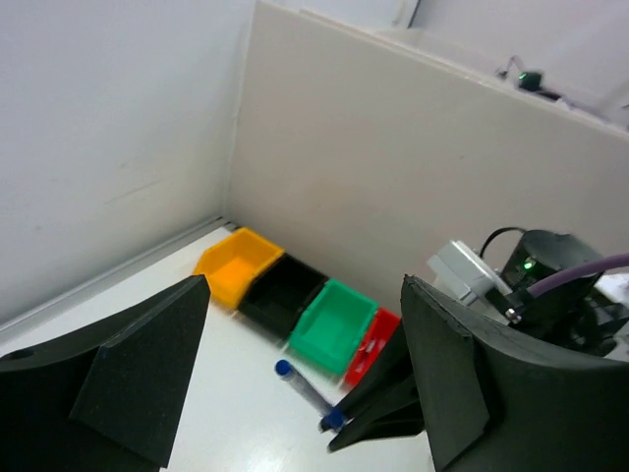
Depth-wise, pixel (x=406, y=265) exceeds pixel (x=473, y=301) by seven hundred four millimetres.
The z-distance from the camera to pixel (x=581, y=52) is one thousand six hundred forty-four millimetres.
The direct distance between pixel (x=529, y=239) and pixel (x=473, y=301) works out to ninety-eight millimetres.
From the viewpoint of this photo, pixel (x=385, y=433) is three hundred six millimetres away.
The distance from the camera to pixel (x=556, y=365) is fifty-nine millimetres.
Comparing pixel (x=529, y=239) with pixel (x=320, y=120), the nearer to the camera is pixel (x=529, y=239).
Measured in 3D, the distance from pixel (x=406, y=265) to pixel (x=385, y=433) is six hundred fifty-eight millimetres.
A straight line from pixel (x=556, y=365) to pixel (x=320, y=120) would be eight hundred seventy-four millimetres long.
